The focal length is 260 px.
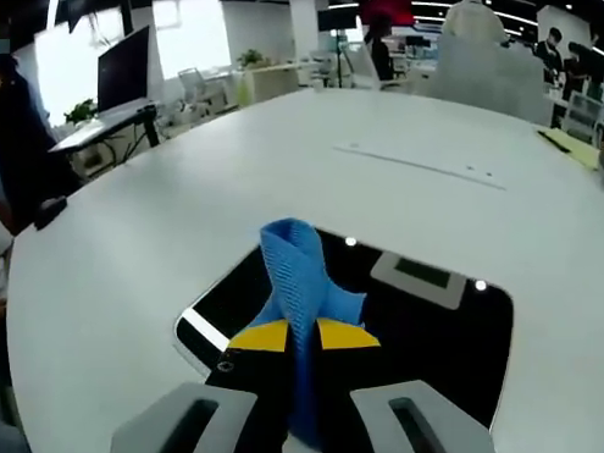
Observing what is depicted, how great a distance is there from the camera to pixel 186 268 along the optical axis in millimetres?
231

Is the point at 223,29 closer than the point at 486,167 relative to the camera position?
No

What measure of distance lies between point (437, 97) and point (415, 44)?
6.316 meters

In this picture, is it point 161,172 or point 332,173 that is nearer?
point 332,173

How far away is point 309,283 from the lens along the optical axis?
0.122 meters

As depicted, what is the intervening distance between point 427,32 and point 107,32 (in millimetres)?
7048

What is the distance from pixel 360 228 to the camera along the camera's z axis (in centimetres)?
25.5

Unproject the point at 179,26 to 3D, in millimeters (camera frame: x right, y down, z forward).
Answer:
(-2267, -3724, 3348)

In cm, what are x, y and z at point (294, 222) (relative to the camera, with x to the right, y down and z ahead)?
(-0.4, -0.2, 14.9)

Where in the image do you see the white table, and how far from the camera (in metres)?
(128, 238), 0.274 metres

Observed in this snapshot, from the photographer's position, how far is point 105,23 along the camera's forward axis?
2.269 meters

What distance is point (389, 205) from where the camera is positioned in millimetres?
281

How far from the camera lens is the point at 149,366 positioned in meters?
0.148

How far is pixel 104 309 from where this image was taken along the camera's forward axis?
188mm

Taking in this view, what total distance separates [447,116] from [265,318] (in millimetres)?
694

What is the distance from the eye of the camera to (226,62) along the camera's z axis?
439.7 cm

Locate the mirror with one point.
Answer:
(421, 322)

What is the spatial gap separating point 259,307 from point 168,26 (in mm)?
5340

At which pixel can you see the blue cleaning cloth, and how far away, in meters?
(300, 271), 0.126 meters

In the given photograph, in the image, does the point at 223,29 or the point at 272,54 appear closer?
the point at 223,29
